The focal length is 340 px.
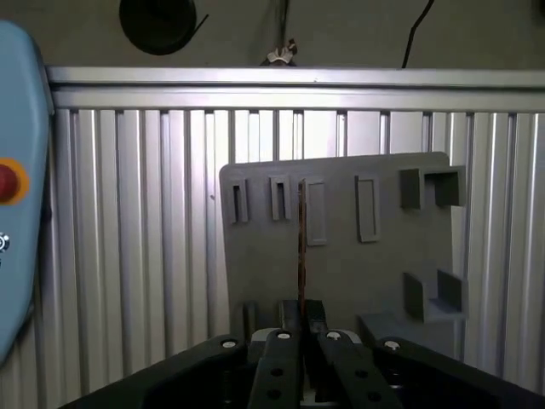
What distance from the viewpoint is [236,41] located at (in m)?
1.093

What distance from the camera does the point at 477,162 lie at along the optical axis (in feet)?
1.011

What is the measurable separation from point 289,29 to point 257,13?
114mm

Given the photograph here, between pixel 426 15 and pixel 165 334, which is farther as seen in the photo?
pixel 426 15

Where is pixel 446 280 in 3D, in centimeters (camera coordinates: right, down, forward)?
(15.2, 6.4, 29.3)

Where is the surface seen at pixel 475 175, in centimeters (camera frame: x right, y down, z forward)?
(18.8, -3.1, 30.9)

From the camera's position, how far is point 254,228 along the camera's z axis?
0.297 m

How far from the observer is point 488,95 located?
12.00 inches

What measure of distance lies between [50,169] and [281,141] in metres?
0.207

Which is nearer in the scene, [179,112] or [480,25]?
[179,112]

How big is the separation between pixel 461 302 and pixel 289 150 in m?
0.192

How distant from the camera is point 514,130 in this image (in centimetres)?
30.8

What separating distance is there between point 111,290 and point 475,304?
13.40 inches

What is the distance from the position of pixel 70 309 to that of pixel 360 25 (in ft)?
3.824

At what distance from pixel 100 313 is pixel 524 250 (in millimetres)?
400

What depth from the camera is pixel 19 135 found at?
0.261m

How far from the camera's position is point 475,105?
0.305 meters

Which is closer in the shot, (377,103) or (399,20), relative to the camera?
(377,103)

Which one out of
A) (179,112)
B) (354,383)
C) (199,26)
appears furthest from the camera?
(199,26)

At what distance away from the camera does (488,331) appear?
0.319 metres

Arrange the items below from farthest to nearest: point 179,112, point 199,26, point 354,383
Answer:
point 199,26 > point 179,112 > point 354,383

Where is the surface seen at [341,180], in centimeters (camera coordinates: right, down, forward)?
(6.1, -2.5, 29.6)

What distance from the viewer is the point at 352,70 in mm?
297
